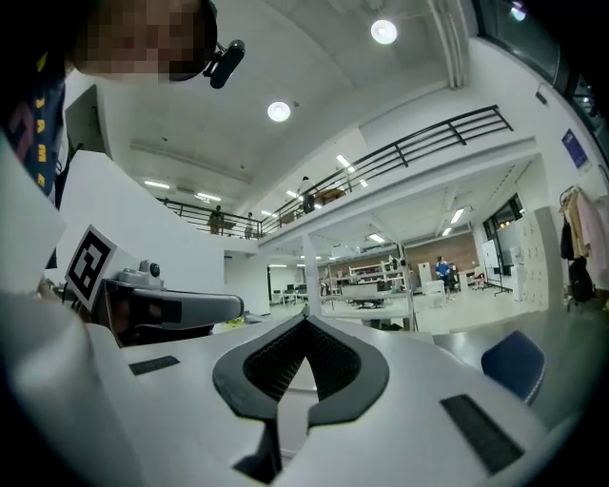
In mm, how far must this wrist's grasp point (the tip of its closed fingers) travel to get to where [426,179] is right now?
3006

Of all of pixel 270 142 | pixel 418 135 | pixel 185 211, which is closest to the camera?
pixel 418 135

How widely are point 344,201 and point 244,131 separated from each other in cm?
376.9

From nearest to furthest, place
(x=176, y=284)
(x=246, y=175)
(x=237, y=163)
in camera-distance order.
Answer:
1. (x=176, y=284)
2. (x=237, y=163)
3. (x=246, y=175)

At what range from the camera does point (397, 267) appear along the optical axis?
2301mm

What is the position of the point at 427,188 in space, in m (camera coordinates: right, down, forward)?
(2.085, -0.987, 1.918)

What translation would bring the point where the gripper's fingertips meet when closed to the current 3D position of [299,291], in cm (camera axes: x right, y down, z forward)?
(-26.9, 194.5, 609.2)

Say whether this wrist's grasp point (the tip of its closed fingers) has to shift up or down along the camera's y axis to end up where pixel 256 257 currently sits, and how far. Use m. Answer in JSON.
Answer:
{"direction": "down", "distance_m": 0.371}

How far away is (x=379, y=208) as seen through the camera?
2604 mm

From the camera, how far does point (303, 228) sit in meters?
3.823

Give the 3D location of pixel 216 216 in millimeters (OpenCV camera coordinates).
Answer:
(-2957, -1004, 4282)

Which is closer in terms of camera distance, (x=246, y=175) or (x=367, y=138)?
(x=367, y=138)

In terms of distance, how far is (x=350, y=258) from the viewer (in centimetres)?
303.2

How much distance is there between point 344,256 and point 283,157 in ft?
12.747

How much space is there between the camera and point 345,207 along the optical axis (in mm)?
2954

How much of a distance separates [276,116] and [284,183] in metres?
2.536

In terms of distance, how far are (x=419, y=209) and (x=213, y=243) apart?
5.032 meters

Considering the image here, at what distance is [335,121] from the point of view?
10.620 ft

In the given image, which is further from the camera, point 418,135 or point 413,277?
point 413,277

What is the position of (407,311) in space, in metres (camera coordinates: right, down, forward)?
(1.980, 1.261, 2.301)

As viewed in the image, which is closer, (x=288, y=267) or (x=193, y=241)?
(x=193, y=241)

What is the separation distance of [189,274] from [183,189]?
15.703ft

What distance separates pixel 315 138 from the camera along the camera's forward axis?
12.132 feet

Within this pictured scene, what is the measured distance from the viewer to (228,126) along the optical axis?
3196 millimetres

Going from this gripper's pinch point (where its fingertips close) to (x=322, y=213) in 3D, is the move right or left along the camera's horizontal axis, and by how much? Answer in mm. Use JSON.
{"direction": "right", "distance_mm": 395}

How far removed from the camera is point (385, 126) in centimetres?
265.3

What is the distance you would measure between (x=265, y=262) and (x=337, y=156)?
4.646 meters
